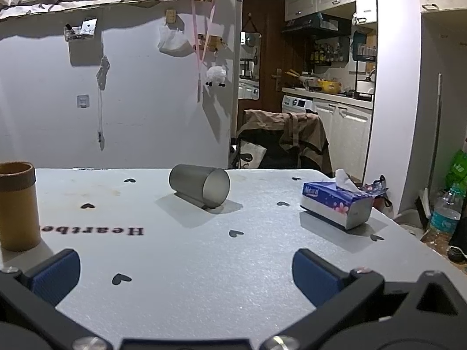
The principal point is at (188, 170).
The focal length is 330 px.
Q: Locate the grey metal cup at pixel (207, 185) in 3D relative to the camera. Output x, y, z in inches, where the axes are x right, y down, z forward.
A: [1.3, 1.0, 23.7]
